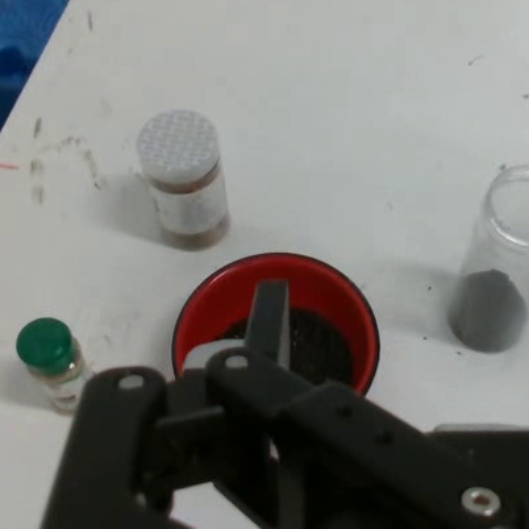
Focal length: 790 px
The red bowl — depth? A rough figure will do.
65 cm
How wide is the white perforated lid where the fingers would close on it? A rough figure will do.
6 cm
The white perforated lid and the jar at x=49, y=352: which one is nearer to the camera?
the jar
